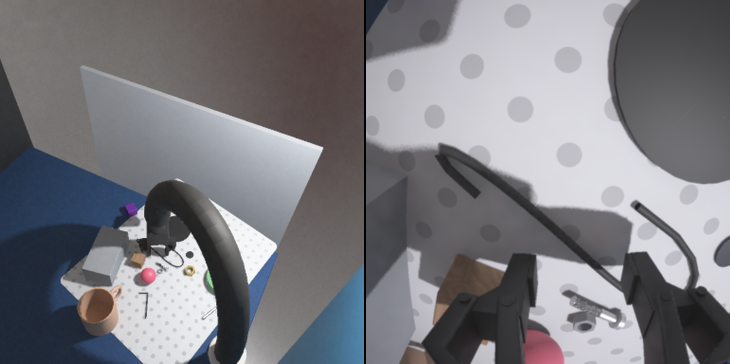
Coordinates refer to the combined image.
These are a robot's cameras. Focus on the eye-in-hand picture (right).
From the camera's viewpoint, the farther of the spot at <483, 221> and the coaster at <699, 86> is the spot at <483, 221>.
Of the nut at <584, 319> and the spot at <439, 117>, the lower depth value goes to the spot at <439, 117>.
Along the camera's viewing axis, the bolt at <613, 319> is 12.5 centimetres out.
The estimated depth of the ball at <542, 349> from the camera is 11.7 centimetres.
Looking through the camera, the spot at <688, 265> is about 11.8 centimetres away.
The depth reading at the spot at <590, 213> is 10.8 centimetres.
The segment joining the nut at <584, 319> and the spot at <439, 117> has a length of 13.1 centimetres.
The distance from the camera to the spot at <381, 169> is 10.2 centimetres.
